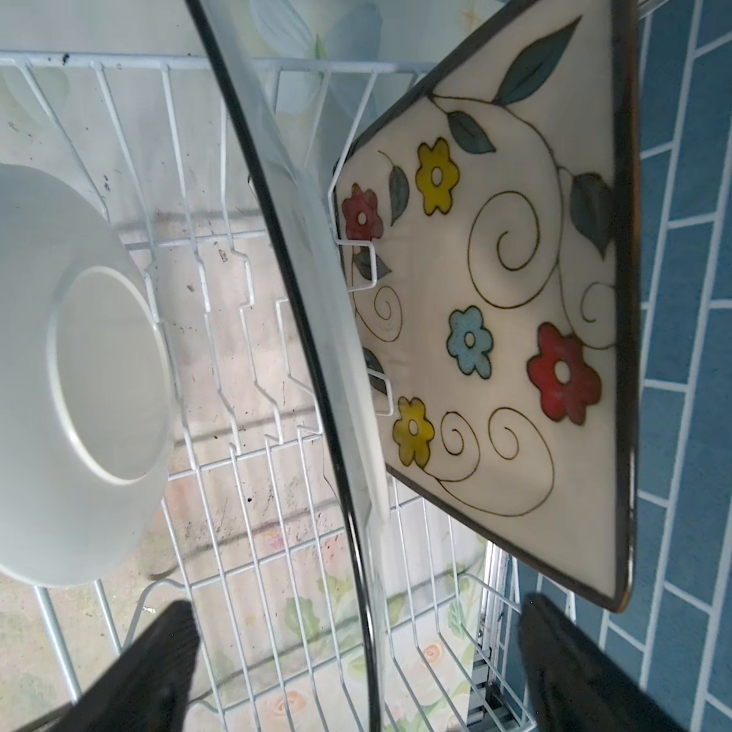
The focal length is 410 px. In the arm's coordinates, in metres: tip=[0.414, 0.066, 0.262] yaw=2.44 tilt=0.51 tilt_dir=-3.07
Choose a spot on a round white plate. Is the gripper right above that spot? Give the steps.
Round white plate: pixel (11, 379)
Where the gripper would land: (231, 417)
Error right in the image ≈ -0.089 m
Error up in the image ≈ 0.045 m
Image right, in the arm's axes = (cos(yaw), sin(yaw)) = (cos(2.44), sin(2.44)) = (-0.764, 0.645)
Image up, in the arm's axes = (-sin(yaw), cos(yaw)) = (-0.645, -0.764)
Move = error right × image right + error up × image up = -0.089 × (-0.764, 0.645) + 0.045 × (-0.645, -0.764) = (0.039, -0.092) m
Goal = tip + move = (0.414, 0.066) + (0.039, -0.092) = (0.453, -0.026) m
Distance to move = √(0.039² + (-0.092)²) = 0.100 m
Lined up (within 0.02 m)? 0.100 ≥ 0.02, so no
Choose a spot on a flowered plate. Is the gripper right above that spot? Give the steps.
Flowered plate: pixel (505, 304)
Where the gripper would land: (231, 417)
Error right in the image ≈ 0.105 m
Error up in the image ≈ 0.072 m
Image right, in the arm's axes = (cos(yaw), sin(yaw)) = (cos(2.44), sin(2.44)) = (-0.764, 0.645)
Image up, in the arm's axes = (-sin(yaw), cos(yaw)) = (-0.645, -0.764)
Move = error right × image right + error up × image up = 0.105 × (-0.764, 0.645) + 0.072 × (-0.645, -0.764) = (-0.127, 0.013) m
Goal = tip + move = (0.414, 0.066) + (-0.127, 0.013) = (0.287, 0.079) m
Distance to move = √((-0.127)² + 0.013²) = 0.128 m
Lined up (within 0.02 m)? 0.128 ≥ 0.02, so no
